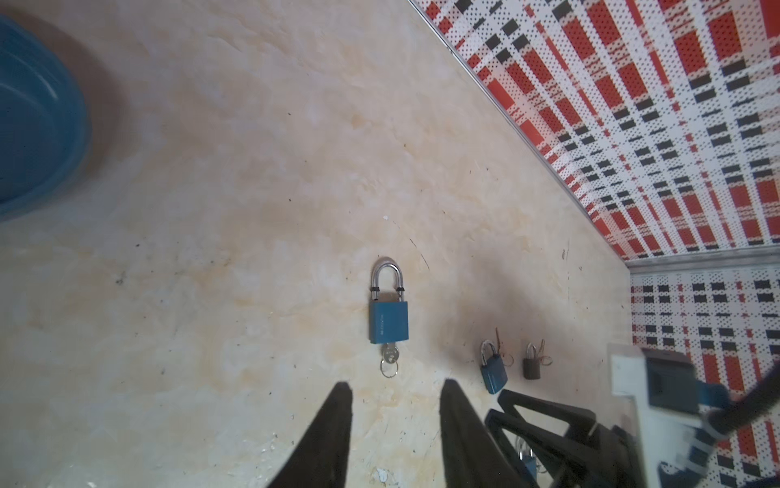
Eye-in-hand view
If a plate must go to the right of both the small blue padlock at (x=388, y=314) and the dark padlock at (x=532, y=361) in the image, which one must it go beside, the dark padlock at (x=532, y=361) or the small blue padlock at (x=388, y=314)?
The dark padlock.
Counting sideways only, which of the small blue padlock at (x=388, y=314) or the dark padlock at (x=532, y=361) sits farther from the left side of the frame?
The dark padlock.
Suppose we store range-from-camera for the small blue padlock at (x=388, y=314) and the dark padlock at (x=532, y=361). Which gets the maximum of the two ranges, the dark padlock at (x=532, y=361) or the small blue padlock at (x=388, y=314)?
The dark padlock.
